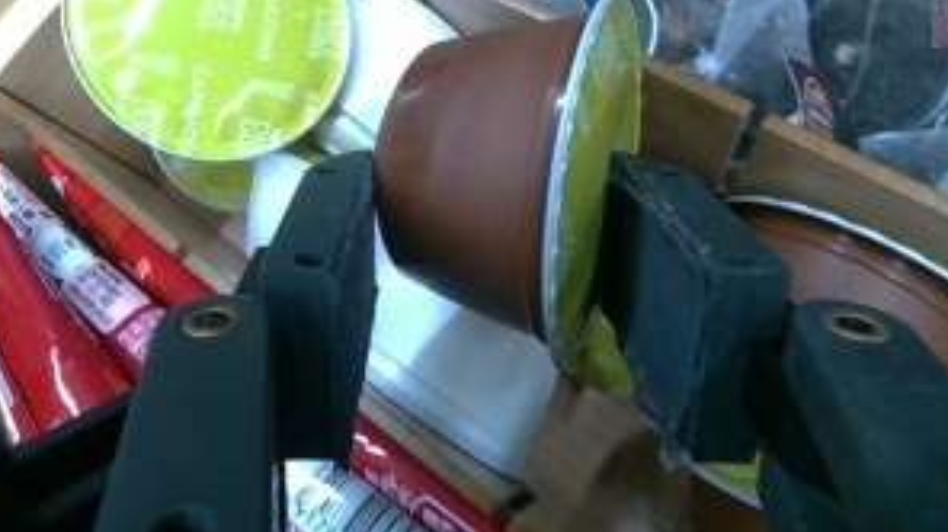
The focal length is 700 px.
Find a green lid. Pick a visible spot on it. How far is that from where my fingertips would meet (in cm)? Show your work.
Where the fingertips would meet: pixel (494, 222), depth ~ 11.4 cm
Green lid: pixel (206, 24), depth ~ 13.0 cm
Ahead = object depth - fingertip depth = 13.0 - 11.4 = 1.6 cm
Right of the fingertips ~ -5.3 cm
Down from the fingertips ~ -3.6 cm
Total distance = sqrt(ahead**2 + right**2 + down**2) = sqrt(1.6**2 + (-5.3)**2 + (-3.6)**2) = 6.6 cm
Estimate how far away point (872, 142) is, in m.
0.129
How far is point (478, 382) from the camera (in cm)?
12.0
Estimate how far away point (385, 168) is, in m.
0.097
